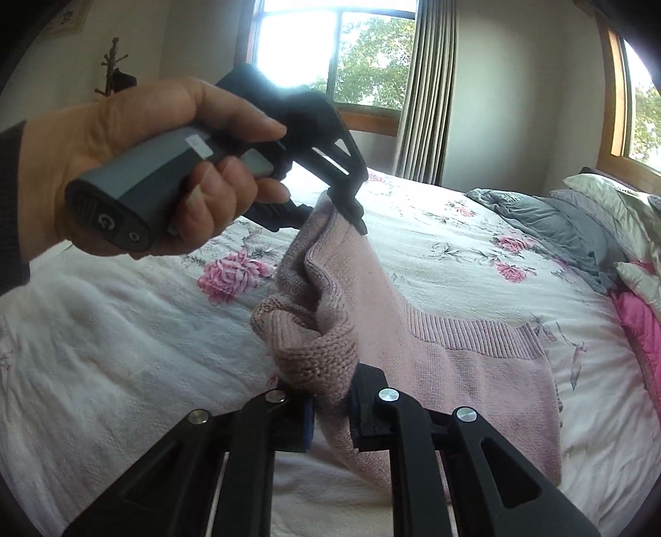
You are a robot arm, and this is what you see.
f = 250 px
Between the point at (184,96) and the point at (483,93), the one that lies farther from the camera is the point at (483,93).
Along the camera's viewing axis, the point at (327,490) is 7 inches out.
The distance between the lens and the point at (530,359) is 11 inches.
